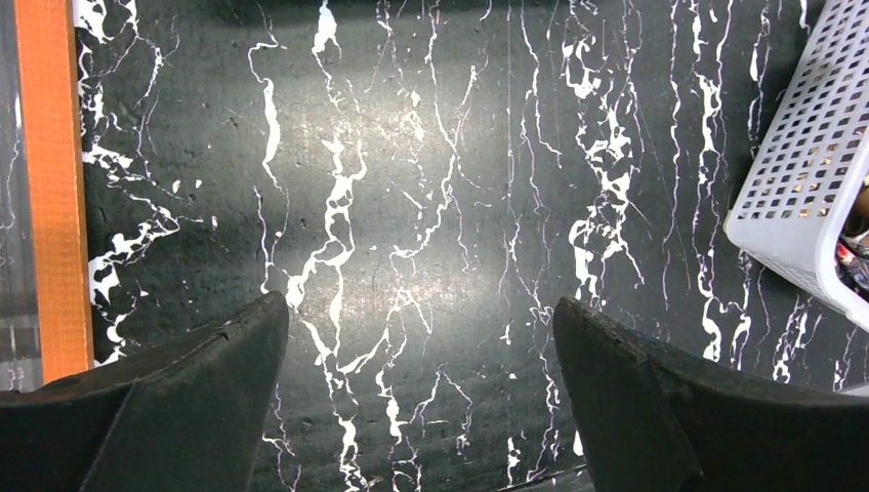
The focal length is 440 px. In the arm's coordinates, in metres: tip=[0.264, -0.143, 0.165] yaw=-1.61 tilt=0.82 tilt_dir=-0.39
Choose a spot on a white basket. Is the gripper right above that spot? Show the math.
White basket: pixel (800, 189)
Where the gripper would land: (344, 251)
Offset right in the image ≈ 0.322 m
Offset up in the image ≈ 0.042 m
Image right, in the arm's axes = (cos(yaw), sin(yaw)) = (cos(-1.61), sin(-1.61)) = (-0.039, -0.999)
Image up, in the arm's axes = (-sin(yaw), cos(yaw)) = (0.999, -0.039)
Move = offset right * image right + offset up * image up = 0.322 * (-0.039, -0.999) + 0.042 * (0.999, -0.039) = (0.029, -0.323) m
Goal = tip + move = (0.264, -0.143) + (0.029, -0.323) = (0.293, -0.466) m
Distance to move = sqrt(0.029^2 + (-0.323)^2) = 0.324 m
Lined up (within 0.02 m)? 0.324 >= 0.02, so no
